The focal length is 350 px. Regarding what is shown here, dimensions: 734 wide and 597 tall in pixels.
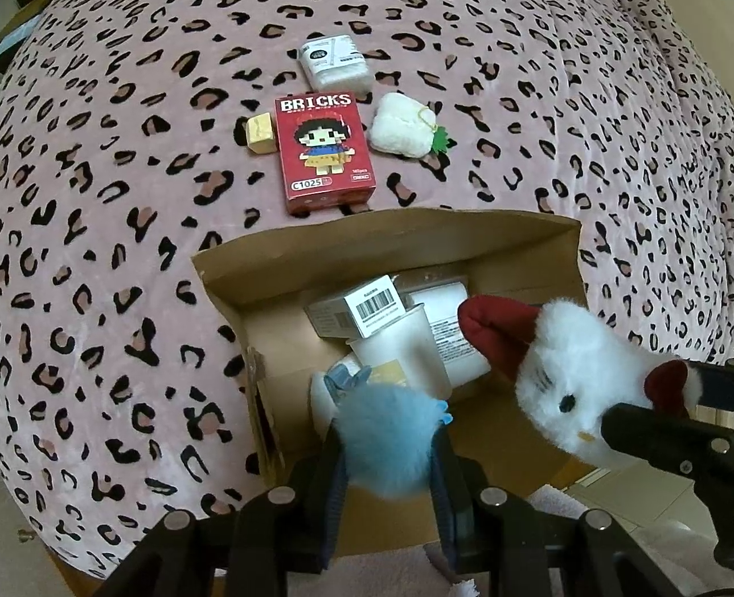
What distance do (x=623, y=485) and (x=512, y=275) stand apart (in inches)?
52.89

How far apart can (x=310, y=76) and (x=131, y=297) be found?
29.0cm

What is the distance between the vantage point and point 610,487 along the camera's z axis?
0.974 m

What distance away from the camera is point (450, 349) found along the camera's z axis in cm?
30.2

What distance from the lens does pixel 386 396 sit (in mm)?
110

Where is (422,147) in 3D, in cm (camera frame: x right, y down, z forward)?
(5.5, -15.6, 33.2)

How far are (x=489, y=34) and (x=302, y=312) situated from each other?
49.5 cm

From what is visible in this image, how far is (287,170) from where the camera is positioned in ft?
0.941

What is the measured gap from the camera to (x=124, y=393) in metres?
0.276

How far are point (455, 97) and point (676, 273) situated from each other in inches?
19.49

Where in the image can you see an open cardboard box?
[393,244]

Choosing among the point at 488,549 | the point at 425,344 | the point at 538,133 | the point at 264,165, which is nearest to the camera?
the point at 488,549

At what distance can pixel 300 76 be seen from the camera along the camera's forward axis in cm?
33.8

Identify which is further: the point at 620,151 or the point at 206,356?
the point at 620,151

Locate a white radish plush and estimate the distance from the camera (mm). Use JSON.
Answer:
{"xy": [402, 128], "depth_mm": 323}

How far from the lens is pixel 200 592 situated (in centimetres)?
4.8

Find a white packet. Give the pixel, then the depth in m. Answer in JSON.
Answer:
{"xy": [333, 62], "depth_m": 0.309}

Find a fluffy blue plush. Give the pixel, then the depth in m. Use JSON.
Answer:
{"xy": [388, 438], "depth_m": 0.101}

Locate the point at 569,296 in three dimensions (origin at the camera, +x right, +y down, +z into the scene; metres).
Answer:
(0.135, -0.004, 0.205)

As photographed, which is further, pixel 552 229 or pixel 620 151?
pixel 620 151

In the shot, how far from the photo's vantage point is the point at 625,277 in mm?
406

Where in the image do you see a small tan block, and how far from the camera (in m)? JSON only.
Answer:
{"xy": [261, 133], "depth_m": 0.298}
